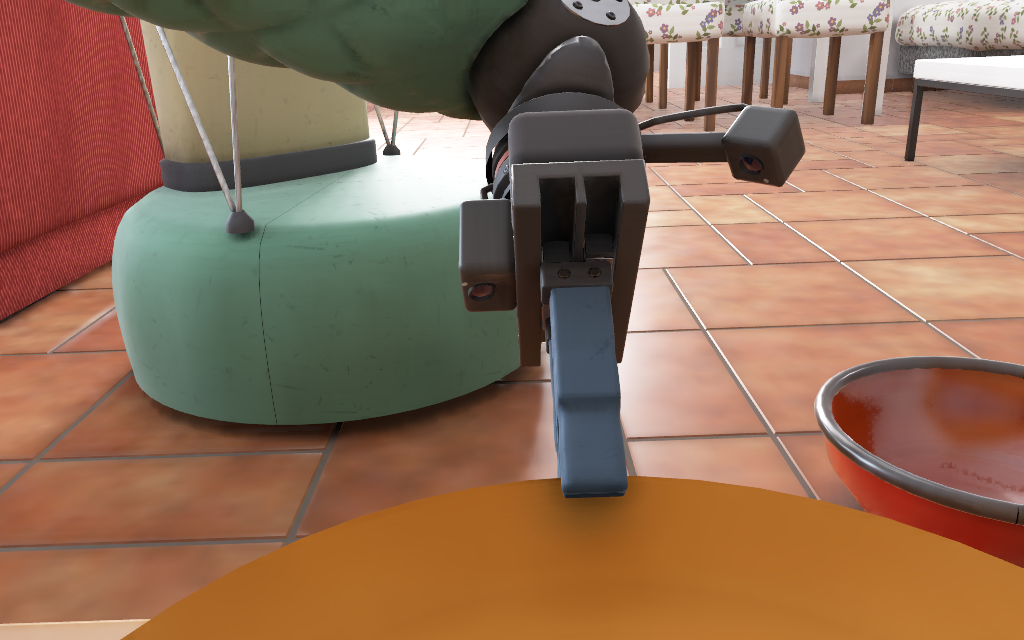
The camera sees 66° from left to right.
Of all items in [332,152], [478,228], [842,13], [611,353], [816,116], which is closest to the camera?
[611,353]

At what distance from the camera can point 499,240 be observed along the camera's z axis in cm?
30.8

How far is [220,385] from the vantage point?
0.81 meters

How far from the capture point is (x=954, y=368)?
2.307 ft

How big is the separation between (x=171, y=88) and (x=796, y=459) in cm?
80.5

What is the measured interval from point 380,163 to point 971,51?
3473 mm

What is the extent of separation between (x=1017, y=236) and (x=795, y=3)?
174.9 centimetres

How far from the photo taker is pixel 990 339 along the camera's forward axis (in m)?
1.01

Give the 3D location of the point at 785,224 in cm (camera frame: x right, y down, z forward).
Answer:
(55.8, -19.5, 161.9)

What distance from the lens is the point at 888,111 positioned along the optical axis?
3.46 m

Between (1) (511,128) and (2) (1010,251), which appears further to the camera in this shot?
(2) (1010,251)

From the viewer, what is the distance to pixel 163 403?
2.856 feet

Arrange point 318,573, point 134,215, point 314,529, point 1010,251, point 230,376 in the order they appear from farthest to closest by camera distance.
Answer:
1. point 1010,251
2. point 134,215
3. point 230,376
4. point 314,529
5. point 318,573

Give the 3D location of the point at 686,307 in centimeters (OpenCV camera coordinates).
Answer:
(25.6, -1.8, 116.6)

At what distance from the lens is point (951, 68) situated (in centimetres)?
201.0

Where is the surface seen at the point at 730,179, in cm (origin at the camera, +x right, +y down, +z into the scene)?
(57.8, -37.2, 209.9)

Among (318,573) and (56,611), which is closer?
(318,573)

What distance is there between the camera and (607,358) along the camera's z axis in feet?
0.89

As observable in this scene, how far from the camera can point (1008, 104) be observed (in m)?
3.55

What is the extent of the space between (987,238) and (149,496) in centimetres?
144.2

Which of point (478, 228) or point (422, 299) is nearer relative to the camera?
point (478, 228)

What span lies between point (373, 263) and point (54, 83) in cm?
87.5

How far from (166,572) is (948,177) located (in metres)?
2.04
